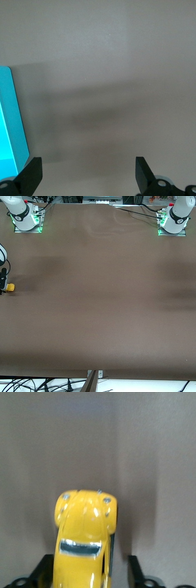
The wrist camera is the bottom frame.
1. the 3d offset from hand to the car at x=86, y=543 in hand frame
Move the gripper 0.2 centimeters to the left, 3.2 centimeters up and 3.4 centimeters back.
